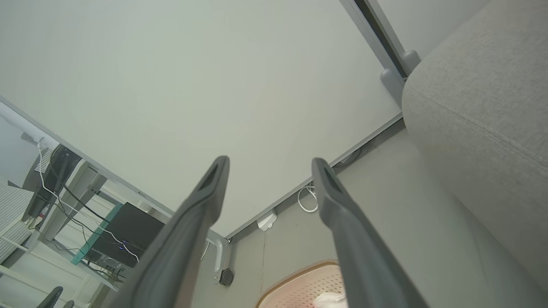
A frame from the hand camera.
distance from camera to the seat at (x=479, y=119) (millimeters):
226
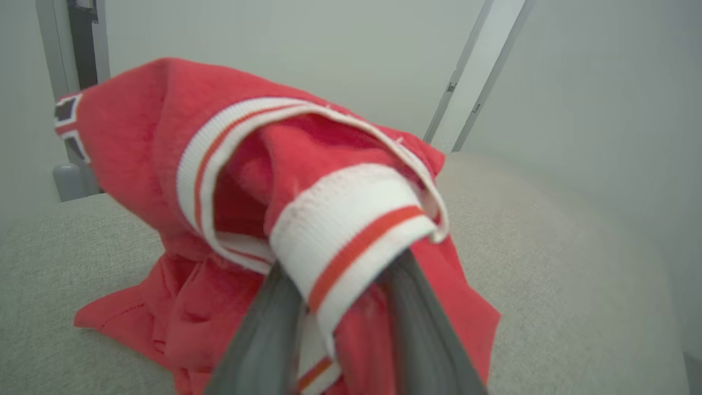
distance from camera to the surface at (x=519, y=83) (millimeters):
933
